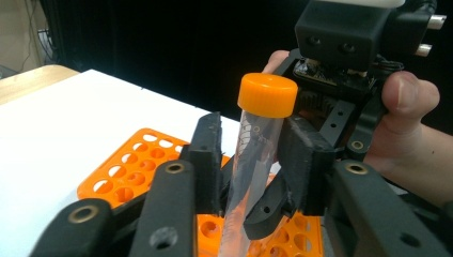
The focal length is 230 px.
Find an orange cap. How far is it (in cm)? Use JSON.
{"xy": [267, 95], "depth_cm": 8.0}
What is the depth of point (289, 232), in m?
0.231
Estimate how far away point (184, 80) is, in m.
1.138
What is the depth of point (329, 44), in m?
0.122
